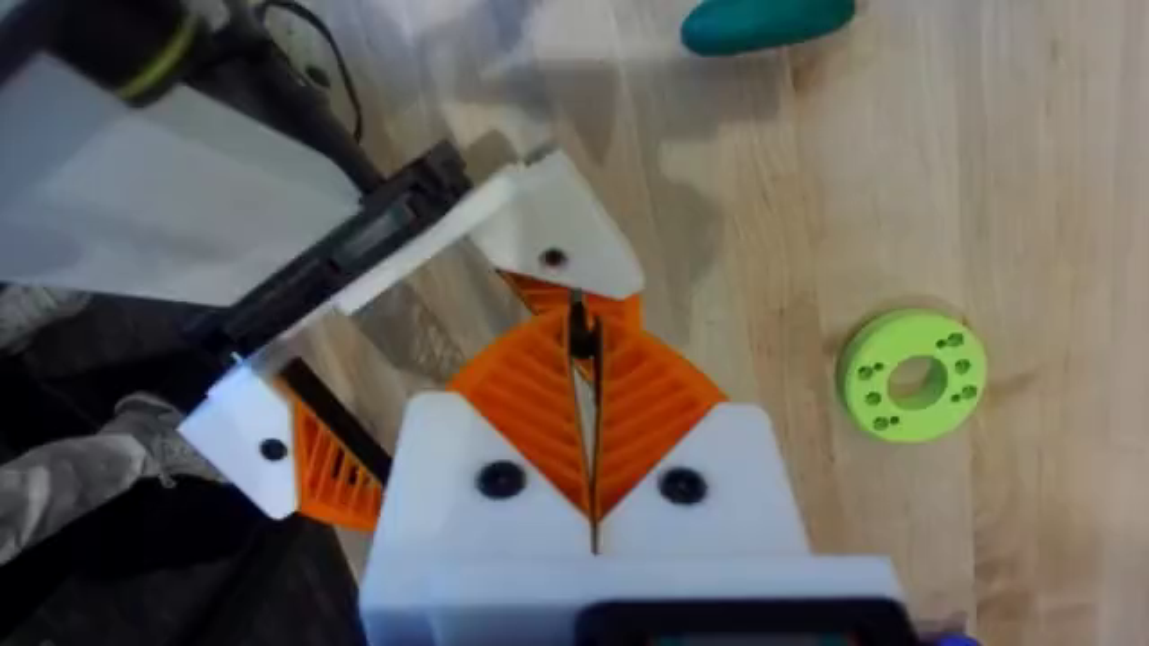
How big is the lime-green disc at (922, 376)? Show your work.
True size ≈ 9.1 cm
Opposite edges: (837, 376), (986, 376)
Size in pixels = 986 − 837 = 149 px
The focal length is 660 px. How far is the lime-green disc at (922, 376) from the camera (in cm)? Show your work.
Distance = focal length × true size / size in pixels = 660 × 9.1 / 149 = 40.3 cm
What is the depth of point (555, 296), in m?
0.236
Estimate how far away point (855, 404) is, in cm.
41.7
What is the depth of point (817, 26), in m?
0.339
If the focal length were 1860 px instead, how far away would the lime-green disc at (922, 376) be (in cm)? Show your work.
Distance = focal length × true size / size in pixels = 1860 × 9.1 / 149 = 113.6 cm
